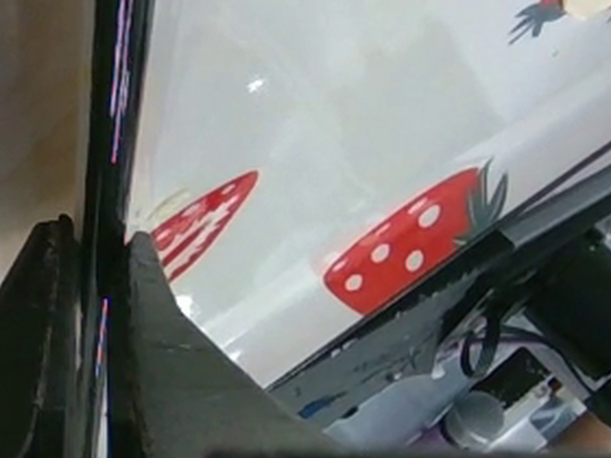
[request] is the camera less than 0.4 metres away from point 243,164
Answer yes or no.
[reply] Yes
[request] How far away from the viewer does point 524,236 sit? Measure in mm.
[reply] 491 millimetres
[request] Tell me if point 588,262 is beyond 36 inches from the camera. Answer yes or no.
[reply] No
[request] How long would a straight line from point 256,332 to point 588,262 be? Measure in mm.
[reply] 345 millimetres
